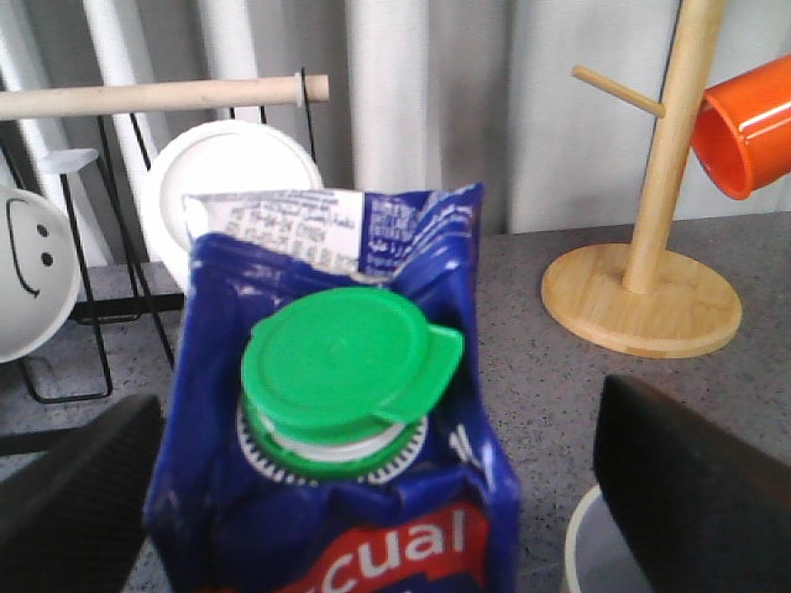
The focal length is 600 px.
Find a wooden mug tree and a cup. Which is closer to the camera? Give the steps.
Wooden mug tree: pixel (640, 299), depth ≈ 41.5 cm
Cup: pixel (743, 126), depth ≈ 34.2 cm
Compare the depths: 34.2 < 41.5
Closer: cup
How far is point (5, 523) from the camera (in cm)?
6.5
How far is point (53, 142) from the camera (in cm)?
44.1
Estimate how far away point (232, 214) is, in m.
0.115
